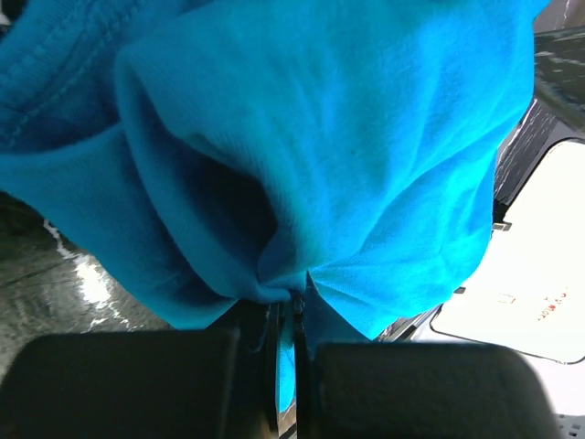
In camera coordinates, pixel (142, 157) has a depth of 3.1 inches.
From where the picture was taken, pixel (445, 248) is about 7.0 inches away.
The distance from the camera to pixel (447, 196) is 6.3 inches.
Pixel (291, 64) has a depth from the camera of 3.5 inches.
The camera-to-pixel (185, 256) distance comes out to 3.6 inches.
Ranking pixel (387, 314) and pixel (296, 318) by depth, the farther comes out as pixel (387, 314).
